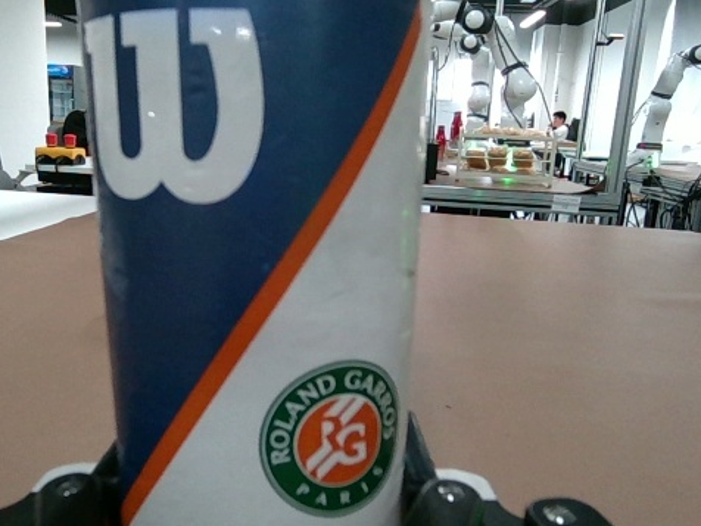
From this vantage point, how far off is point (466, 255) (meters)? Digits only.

0.821

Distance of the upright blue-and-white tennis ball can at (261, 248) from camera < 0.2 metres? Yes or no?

yes

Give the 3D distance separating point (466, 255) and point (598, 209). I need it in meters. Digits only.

1.144

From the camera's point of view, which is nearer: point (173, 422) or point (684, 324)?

point (173, 422)

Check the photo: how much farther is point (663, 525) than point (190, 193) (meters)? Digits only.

0.189

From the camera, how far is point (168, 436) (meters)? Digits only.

0.103

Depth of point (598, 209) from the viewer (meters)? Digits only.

1.788

